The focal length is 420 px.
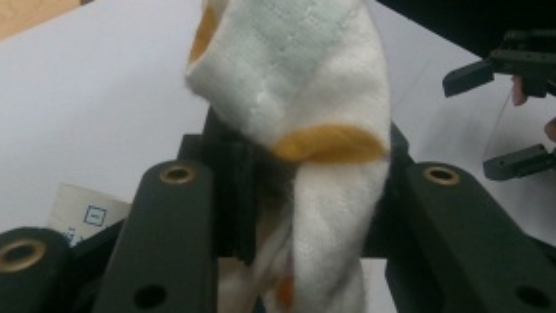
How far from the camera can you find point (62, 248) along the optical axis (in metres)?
0.061

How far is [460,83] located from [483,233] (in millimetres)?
326

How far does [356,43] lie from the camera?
0.078 metres

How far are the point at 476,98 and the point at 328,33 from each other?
436mm

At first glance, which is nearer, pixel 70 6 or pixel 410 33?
pixel 70 6

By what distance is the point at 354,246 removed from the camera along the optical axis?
0.080 metres

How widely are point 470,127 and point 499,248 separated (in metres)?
0.401

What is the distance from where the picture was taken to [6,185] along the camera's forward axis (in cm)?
26.5

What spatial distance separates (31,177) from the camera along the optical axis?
0.272m

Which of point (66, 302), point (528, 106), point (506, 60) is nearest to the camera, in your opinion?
point (66, 302)

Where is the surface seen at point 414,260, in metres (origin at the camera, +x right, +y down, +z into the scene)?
(0.026, 0.019, 0.080)

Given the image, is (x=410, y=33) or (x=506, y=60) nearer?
(x=506, y=60)

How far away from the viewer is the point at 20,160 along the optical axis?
278mm

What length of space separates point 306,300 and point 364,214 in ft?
0.064

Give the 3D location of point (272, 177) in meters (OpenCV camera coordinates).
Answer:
(-0.001, 0.005, 0.091)

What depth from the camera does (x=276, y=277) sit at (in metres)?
0.095

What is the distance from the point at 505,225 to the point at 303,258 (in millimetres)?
34

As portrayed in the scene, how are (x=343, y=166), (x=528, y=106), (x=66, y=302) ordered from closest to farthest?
(x=66, y=302) < (x=343, y=166) < (x=528, y=106)

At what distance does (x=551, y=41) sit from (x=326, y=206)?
0.347 meters

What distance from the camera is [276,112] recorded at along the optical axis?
0.081m

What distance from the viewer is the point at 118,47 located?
0.371 metres

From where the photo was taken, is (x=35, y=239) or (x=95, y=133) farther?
(x=95, y=133)

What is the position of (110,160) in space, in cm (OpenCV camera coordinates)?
(-12.1, 0.3, 29.6)
